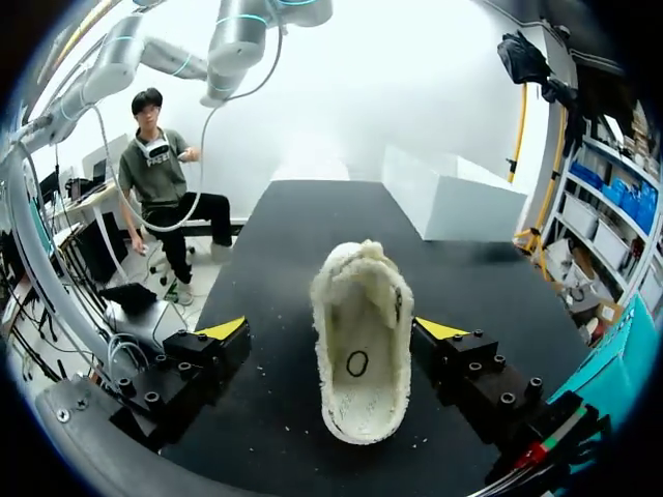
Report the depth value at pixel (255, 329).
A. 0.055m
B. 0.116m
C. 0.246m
C. 0.246m
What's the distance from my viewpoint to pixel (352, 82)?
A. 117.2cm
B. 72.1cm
A. 117.2cm
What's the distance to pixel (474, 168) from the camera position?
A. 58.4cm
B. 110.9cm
A. 58.4cm
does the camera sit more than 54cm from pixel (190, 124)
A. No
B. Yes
B. Yes
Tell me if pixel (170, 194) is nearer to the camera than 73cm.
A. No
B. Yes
A. No
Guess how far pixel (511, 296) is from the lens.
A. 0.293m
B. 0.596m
A. 0.293m
